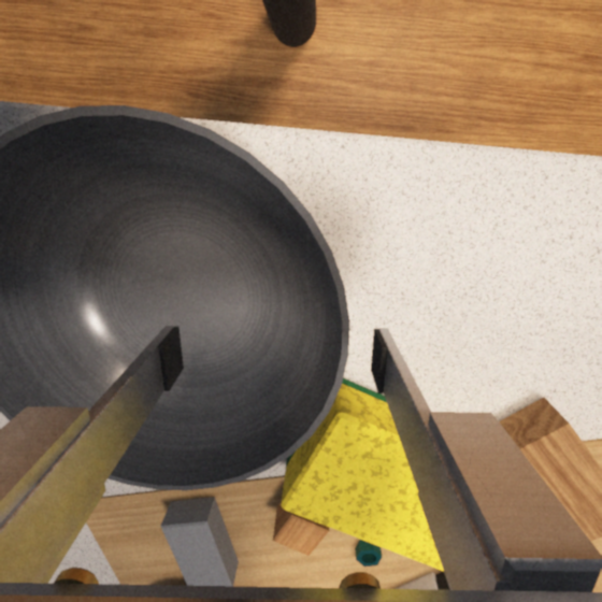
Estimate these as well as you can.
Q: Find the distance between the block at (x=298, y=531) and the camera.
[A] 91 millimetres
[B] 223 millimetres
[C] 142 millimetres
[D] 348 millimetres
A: B
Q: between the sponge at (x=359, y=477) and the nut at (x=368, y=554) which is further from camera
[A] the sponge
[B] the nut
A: B
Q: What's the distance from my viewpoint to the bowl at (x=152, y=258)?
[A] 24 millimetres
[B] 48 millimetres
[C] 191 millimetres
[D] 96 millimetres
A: C
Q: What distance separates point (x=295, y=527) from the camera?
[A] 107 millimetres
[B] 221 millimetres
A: B
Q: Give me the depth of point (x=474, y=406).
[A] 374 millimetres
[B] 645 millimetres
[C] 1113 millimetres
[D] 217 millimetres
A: D
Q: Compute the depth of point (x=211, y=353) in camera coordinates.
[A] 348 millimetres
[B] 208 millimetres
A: B
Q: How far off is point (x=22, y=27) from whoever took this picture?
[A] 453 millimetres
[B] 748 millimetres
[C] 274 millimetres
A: B
